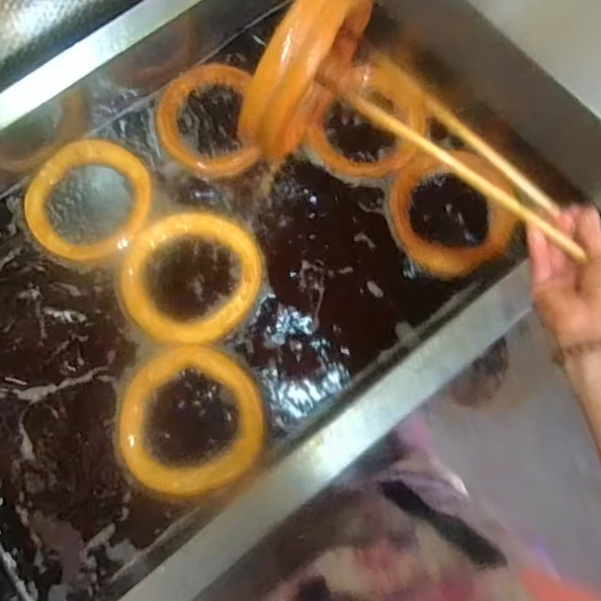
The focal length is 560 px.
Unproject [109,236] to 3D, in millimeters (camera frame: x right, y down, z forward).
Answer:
(-241, -81, 680)

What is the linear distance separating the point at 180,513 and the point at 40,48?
1.844ft

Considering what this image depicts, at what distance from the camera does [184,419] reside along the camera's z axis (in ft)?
2.070

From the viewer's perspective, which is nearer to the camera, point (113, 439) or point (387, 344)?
point (113, 439)

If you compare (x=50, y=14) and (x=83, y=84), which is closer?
(x=50, y=14)

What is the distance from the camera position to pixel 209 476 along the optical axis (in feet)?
1.992

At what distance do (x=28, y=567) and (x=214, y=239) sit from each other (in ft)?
1.339

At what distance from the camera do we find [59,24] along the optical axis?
0.633 metres

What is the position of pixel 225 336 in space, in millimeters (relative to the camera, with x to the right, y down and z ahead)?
(-91, 41, 665)

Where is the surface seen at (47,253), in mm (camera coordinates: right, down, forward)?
(-316, -59, 671)

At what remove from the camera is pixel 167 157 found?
0.705 metres

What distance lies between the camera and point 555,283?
45.4cm

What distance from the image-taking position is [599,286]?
44.9 centimetres

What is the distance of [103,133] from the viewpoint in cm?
70.3

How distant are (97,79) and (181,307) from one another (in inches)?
13.15

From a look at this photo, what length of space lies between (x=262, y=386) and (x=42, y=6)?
0.508 metres

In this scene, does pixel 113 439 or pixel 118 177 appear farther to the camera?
pixel 118 177

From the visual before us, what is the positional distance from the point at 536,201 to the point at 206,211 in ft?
1.256

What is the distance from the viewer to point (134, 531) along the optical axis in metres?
0.609

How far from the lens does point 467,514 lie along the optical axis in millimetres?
585

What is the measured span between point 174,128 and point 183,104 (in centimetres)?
3.9
